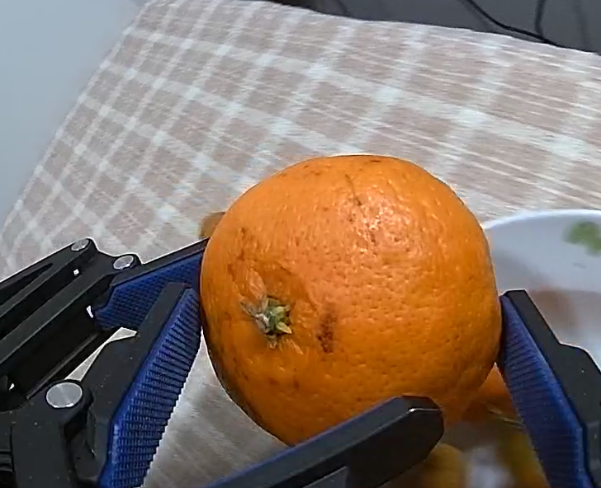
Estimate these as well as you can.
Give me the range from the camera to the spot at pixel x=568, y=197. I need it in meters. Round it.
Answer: The distance between the lens and the spot at pixel x=568, y=197 is 0.19 m.
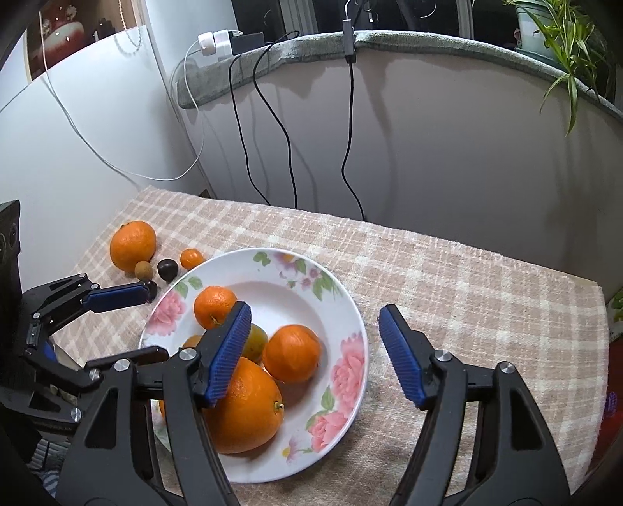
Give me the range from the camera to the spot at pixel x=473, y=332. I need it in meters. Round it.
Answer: The distance between the lens and the spot at pixel x=473, y=332 is 0.15 m.
